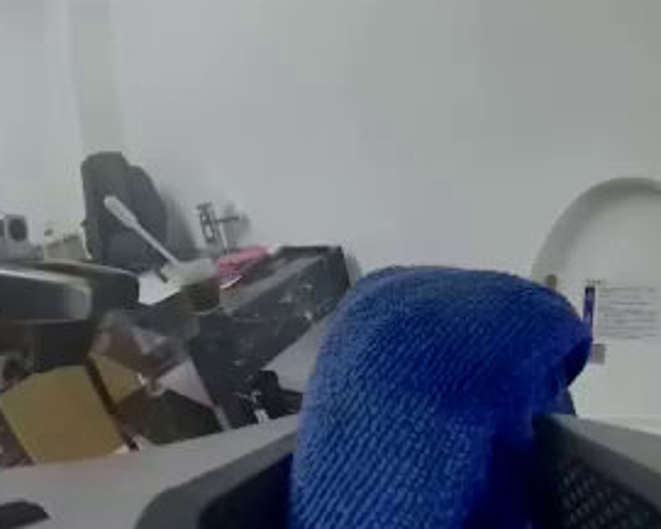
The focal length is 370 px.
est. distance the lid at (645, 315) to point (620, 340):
67 mm
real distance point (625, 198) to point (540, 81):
288 mm
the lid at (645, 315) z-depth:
506 mm
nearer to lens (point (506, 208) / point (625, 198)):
point (625, 198)
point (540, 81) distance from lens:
576 mm
